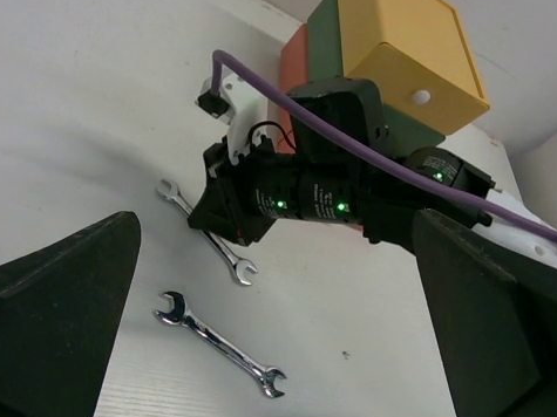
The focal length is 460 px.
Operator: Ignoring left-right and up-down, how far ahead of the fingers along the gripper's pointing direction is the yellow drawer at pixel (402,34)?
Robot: Roughly 37.1 centimetres.
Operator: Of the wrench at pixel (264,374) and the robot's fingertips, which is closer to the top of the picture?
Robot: The robot's fingertips are closer to the top edge than the wrench at pixel (264,374).
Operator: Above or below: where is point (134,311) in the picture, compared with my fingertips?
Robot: In the picture, point (134,311) is below the fingertips.
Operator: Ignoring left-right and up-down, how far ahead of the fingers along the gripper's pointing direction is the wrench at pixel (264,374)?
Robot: Roughly 4.8 centimetres.
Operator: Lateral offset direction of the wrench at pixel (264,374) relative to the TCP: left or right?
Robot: I'd say left.
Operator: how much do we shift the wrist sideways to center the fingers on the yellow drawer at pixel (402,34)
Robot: It's 13.3 centimetres to the right.
